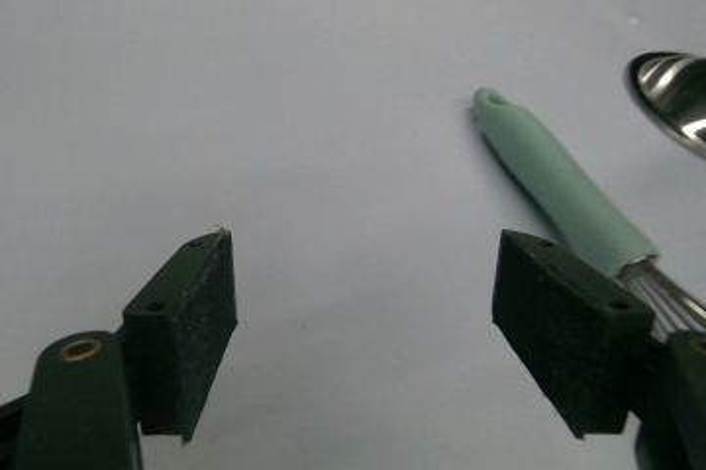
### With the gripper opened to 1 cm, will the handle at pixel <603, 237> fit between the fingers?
Nope

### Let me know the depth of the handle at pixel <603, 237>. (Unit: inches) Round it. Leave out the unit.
7

